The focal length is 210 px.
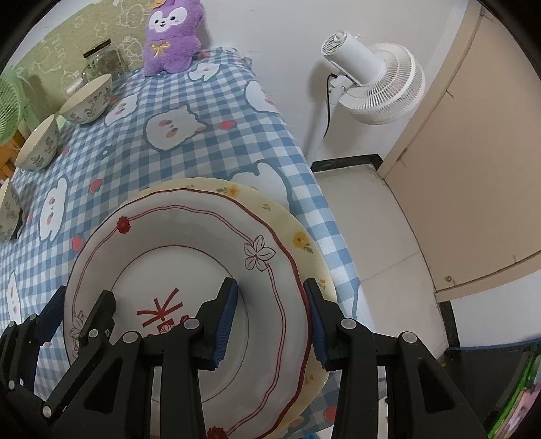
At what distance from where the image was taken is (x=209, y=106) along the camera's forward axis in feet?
0.856

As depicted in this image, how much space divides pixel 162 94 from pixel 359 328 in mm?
420

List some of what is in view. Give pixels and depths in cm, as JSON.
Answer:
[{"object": "white fan", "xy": [372, 78], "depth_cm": 37.7}, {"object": "white plate", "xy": [189, 243], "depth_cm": 14.0}, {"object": "larger yellow flowered plate", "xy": [299, 236], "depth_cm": 14.2}]

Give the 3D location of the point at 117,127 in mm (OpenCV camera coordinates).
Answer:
(-247, -170, 242)

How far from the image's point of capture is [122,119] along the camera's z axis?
0.252m

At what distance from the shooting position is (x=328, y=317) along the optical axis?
0.272ft

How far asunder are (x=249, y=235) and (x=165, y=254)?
0.070 meters

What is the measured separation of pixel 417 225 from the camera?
0.993 m

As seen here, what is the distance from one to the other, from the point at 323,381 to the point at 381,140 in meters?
1.246

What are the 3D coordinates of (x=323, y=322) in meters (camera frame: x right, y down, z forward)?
(0.023, 0.038, 0.080)

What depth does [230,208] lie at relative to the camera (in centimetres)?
12.7

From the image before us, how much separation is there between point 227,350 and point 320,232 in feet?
0.424

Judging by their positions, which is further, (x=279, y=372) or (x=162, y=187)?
(x=162, y=187)

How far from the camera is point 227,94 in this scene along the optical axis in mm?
275

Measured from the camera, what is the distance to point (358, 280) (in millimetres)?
175

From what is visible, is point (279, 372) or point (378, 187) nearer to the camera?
point (279, 372)

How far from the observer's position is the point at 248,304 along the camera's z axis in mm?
118

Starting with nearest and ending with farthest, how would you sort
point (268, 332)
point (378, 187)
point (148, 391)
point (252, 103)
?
1. point (148, 391)
2. point (268, 332)
3. point (252, 103)
4. point (378, 187)
